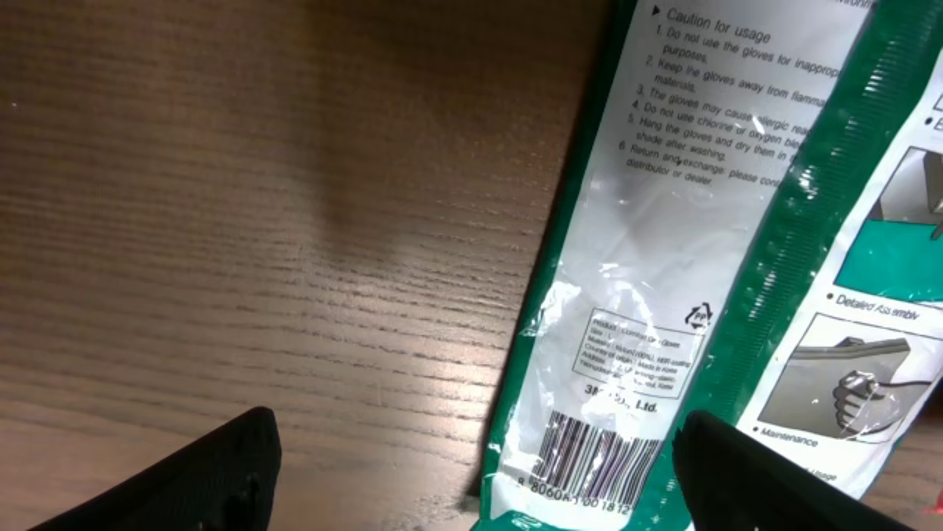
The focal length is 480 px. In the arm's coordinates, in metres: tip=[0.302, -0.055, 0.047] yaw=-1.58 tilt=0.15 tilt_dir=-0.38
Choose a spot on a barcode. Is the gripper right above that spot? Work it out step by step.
Barcode: at (594, 465)
Where the gripper would land: (462, 322)
Error right in the image ≈ 0.041 m
Error up in the image ≈ -0.045 m
Image right, in the arm's axes = (cos(yaw), sin(yaw)) = (cos(-1.58), sin(-1.58)) = (-0.009, -1.000)
Image up, in the arm's axes = (-sin(yaw), cos(yaw)) = (1.000, -0.009)
Move = error right * image right + error up * image up = 0.041 * (-0.009, -1.000) + (-0.045) * (1.000, -0.009) = (-0.045, -0.041) m
New position = tip + move = (0.302, -0.055) + (-0.045, -0.041) = (0.257, -0.096) m
Distance to move = sqrt((-0.045)^2 + (-0.041)^2) = 0.061 m
Lined up (within 0.02 m)? 0.061 >= 0.02, so no
